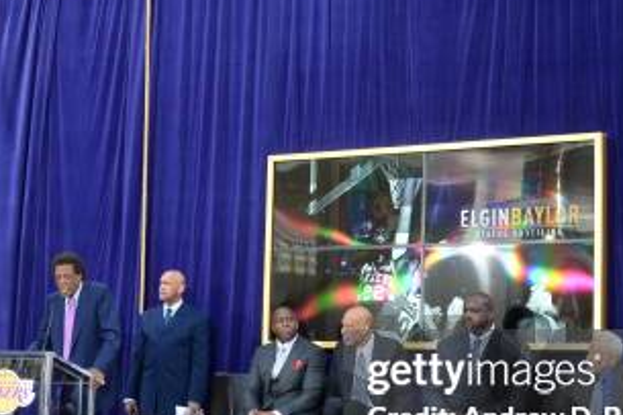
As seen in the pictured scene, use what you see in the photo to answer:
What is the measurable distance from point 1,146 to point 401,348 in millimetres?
3508

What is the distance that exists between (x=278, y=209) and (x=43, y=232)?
186 cm

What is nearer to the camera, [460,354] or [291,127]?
[460,354]

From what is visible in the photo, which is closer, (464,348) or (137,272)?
(464,348)

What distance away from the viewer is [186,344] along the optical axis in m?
7.95

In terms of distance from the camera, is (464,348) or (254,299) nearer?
(464,348)

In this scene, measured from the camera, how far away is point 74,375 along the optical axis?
721 centimetres

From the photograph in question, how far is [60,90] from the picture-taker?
9.08 m

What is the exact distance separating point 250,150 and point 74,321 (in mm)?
1537

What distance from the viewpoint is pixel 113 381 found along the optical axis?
830 centimetres

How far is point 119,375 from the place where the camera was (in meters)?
8.35

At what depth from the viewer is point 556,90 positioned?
746 cm

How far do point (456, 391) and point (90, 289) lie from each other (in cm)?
273

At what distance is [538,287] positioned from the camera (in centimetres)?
727

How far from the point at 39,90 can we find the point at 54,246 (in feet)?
3.65

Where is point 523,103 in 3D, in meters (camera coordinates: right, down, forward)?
(1.19, -0.58, 7.54)

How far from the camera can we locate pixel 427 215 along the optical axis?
303 inches

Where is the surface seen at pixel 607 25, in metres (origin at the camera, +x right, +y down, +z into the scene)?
(1.61, -0.99, 7.35)

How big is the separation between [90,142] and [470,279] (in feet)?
9.55

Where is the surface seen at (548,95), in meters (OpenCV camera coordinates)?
(1.32, -0.62, 7.48)

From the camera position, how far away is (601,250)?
710 cm
